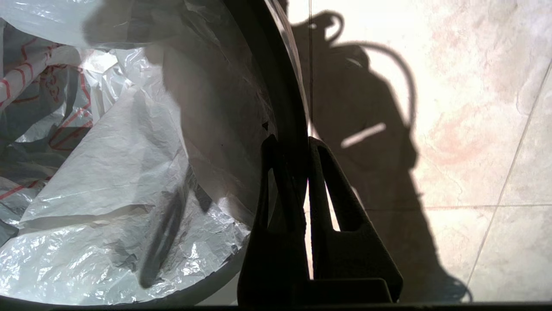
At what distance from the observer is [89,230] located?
0.562 ft

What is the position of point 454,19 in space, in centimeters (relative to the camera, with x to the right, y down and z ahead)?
(21.2, -16.3, 32.8)

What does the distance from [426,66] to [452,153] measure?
0.144 meters

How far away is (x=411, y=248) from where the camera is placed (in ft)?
1.665

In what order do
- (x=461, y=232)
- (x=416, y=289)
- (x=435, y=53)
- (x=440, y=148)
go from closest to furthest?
(x=435, y=53) → (x=440, y=148) → (x=461, y=232) → (x=416, y=289)

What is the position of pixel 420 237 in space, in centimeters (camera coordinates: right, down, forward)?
(25.7, 14.6, 49.4)

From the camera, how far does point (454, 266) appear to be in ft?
1.722

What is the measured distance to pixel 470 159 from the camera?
41.5cm

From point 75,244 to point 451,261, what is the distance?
0.591 m

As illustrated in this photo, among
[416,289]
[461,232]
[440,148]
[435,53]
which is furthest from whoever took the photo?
[416,289]

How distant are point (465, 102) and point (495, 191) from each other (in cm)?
17.4

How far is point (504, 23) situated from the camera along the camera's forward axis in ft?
1.074

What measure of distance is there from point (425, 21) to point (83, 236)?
39.9 centimetres

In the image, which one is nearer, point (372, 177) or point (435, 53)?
point (435, 53)

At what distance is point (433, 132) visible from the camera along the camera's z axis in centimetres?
39.8

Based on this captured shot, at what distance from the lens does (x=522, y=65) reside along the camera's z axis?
34.8 cm

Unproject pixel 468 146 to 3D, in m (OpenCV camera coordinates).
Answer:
(0.283, -0.014, 0.405)

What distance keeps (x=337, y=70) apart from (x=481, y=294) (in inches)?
21.80

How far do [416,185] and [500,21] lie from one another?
0.791 ft

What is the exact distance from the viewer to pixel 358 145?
0.415 m

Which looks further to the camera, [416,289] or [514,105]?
[416,289]

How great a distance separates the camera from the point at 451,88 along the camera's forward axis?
0.367 m
